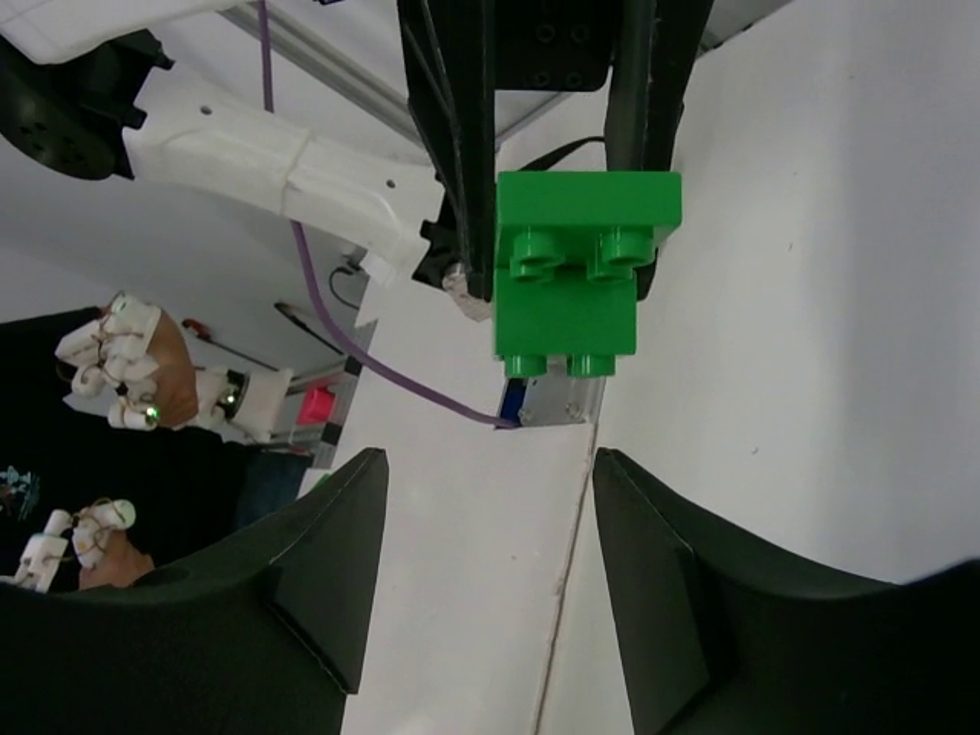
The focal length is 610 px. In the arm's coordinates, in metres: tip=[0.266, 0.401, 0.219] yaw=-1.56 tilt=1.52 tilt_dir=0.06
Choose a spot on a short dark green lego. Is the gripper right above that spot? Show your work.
Short dark green lego: pixel (576, 230)
Spot straight below the gripper: (879, 618)
Error right in the picture ≈ 0.058 m (as if seen from straight overhead; perspective puts the point's pixel left of the landing spot)
Error up in the picture ≈ 0.010 m
Picture right, in the arm's axes = (cos(yaw), sin(yaw)) = (cos(-1.56), sin(-1.56)) = (0.011, -1.000)
Picture up, in the arm's axes = (-sin(yaw), cos(yaw)) = (1.000, 0.011)
Move = error right × picture right + error up × picture up = 0.058 × (0.011, -1.000) + 0.010 × (1.000, 0.011) = (0.011, -0.058) m
Target = tip + move = (0.266, 0.401) + (0.011, -0.058) = (0.277, 0.343) m
Distance to move = √(0.011² + (-0.058)²) = 0.059 m
Lined up (within 0.02 m)? 0.059 ≥ 0.02, so no
